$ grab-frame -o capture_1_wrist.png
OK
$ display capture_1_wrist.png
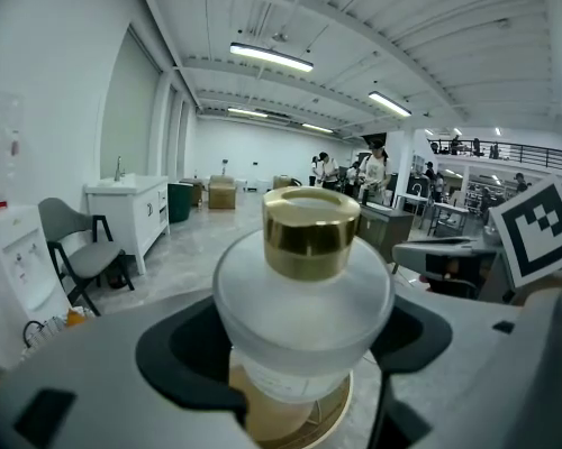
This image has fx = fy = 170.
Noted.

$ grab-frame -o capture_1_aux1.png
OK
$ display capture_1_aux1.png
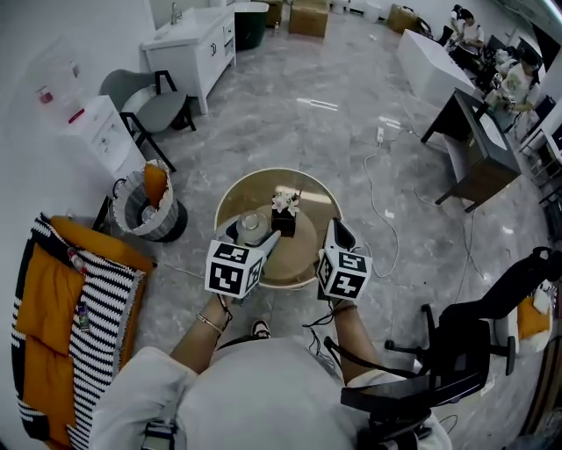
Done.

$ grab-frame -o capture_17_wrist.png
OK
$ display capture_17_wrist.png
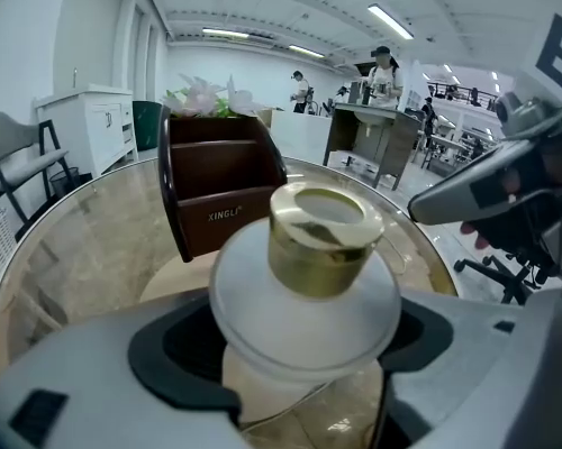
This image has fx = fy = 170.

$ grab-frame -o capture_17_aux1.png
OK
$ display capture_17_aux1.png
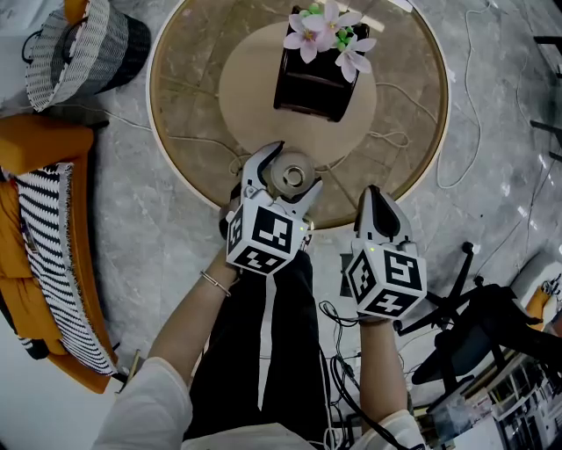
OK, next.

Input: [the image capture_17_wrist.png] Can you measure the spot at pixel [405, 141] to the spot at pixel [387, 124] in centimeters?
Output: 23
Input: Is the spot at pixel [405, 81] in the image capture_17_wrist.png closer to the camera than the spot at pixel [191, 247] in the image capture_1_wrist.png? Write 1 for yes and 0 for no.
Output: 0
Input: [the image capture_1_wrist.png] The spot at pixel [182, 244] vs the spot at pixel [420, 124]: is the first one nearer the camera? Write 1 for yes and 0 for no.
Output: 1
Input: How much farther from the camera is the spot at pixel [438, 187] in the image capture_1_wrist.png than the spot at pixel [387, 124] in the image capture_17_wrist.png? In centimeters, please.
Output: 269
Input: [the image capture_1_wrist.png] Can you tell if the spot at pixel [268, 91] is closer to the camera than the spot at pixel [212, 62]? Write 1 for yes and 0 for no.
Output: 0
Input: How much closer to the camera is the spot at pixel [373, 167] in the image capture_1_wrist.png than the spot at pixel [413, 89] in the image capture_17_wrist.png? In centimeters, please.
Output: 148
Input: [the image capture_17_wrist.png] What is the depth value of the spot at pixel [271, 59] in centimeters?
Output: 392
